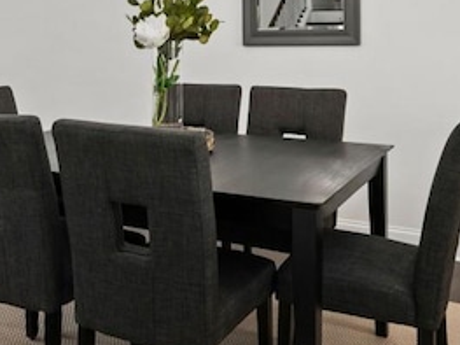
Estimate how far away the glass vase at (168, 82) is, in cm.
255.3
